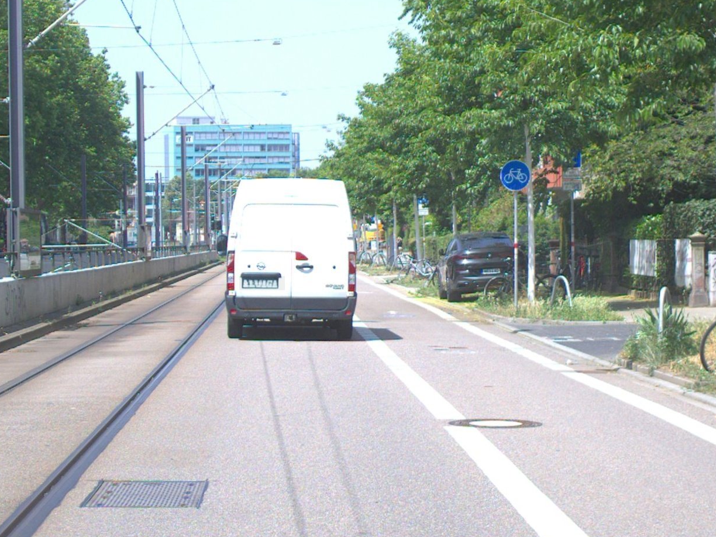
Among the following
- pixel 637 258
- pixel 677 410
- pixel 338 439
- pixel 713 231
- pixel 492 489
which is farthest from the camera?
pixel 637 258

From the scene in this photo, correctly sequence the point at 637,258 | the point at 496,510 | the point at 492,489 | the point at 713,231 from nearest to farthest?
1. the point at 496,510
2. the point at 492,489
3. the point at 713,231
4. the point at 637,258

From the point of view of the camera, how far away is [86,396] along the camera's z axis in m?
19.2

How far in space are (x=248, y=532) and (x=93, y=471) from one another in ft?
9.51

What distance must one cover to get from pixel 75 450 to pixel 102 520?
137 inches

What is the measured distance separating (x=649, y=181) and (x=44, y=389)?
2643 centimetres

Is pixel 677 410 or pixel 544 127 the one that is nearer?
pixel 677 410

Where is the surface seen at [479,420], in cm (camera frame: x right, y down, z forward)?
(104, 130, 1717)

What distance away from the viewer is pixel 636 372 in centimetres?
2395

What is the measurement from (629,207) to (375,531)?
40.6 meters

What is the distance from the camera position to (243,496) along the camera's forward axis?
1194 centimetres

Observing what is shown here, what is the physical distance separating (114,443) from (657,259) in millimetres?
32605

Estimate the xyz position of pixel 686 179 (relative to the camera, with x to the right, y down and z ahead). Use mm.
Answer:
(6788, -1816, 41585)

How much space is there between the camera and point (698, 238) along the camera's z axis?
42.0 m

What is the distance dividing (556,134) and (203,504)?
92.6 feet

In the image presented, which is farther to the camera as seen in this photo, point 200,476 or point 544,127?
point 544,127

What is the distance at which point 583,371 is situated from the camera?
78.7ft

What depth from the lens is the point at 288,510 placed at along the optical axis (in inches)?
448

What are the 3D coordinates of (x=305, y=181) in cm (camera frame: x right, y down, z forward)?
(-80, -131, 3024)

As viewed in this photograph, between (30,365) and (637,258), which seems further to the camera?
(637,258)

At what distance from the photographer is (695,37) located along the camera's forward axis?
21.9 m

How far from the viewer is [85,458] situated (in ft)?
46.8

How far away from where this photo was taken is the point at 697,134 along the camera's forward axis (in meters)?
42.9
